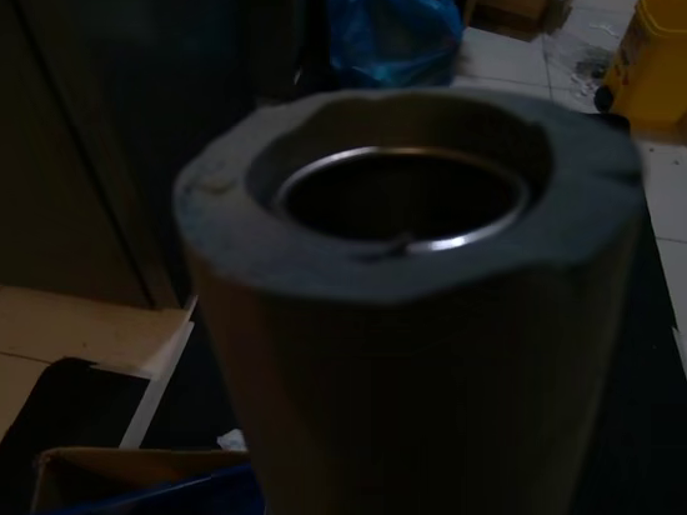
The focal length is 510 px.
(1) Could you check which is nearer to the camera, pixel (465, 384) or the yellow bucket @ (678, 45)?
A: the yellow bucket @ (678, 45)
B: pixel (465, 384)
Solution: B: pixel (465, 384)
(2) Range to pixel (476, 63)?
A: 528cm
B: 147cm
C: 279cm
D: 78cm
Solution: B: 147cm
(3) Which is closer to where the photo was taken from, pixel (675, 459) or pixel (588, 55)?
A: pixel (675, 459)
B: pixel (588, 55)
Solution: A: pixel (675, 459)
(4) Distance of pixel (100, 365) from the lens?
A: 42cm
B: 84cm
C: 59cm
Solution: B: 84cm
